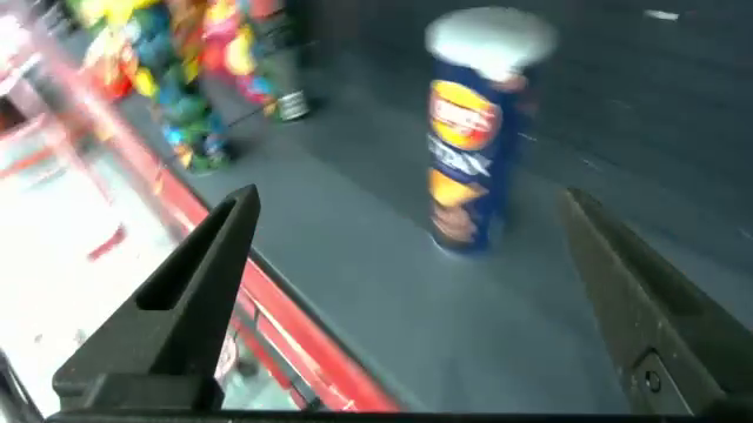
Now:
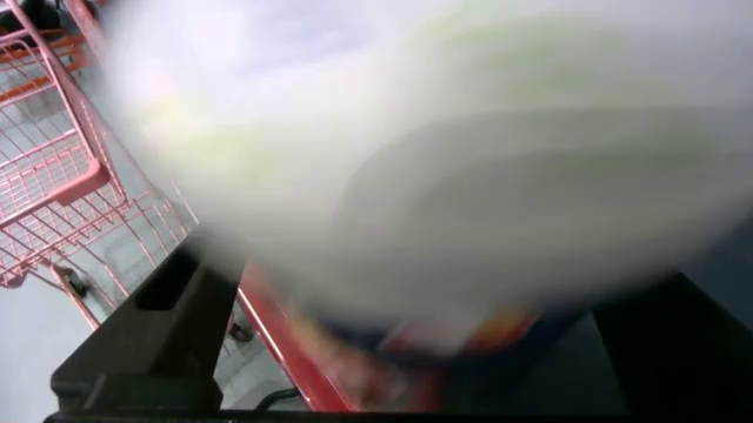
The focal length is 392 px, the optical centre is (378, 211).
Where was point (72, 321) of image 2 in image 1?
hidden
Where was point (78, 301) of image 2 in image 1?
hidden
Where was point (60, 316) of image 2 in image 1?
hidden
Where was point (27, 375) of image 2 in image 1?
out of view
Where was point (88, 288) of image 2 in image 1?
hidden
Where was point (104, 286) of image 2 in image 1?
hidden
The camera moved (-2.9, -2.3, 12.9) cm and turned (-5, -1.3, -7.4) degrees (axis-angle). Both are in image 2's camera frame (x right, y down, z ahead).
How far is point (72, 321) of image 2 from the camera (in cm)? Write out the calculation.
Same point in image 1: hidden, so can't triangulate
Depth by eye ≈ 119.7 cm
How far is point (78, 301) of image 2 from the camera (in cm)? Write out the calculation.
Same point in image 1: hidden, so can't triangulate
Depth by eye ≈ 122.6 cm
